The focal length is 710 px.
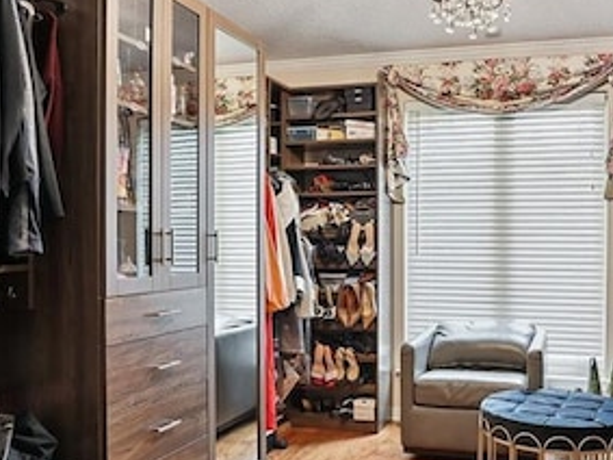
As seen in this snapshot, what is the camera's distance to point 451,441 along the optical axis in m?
3.46

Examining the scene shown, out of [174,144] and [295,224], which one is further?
[295,224]

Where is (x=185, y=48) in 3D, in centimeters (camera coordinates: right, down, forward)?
(-44, -68, 278)

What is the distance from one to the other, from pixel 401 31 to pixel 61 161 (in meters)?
2.40

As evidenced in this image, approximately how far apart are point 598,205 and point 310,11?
201cm

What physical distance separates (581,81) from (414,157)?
112 cm

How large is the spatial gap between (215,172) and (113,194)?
697 millimetres

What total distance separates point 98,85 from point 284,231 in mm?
1759

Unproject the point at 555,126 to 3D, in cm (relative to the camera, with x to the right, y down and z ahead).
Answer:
(153, -63, 419)

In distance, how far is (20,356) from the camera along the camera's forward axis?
237 cm

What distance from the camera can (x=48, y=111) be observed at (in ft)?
7.64

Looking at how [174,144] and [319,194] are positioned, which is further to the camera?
[319,194]

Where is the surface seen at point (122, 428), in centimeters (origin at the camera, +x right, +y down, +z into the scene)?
(-58, 64, 234)

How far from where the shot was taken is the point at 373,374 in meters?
4.31

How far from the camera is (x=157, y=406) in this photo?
254cm

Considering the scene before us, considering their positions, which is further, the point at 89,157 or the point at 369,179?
the point at 369,179

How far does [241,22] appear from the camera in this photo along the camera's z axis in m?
4.06

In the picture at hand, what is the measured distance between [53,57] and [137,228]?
0.59m

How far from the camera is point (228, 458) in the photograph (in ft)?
10.2

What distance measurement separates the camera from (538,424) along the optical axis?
8.54 feet

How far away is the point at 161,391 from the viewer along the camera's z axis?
2.57 metres
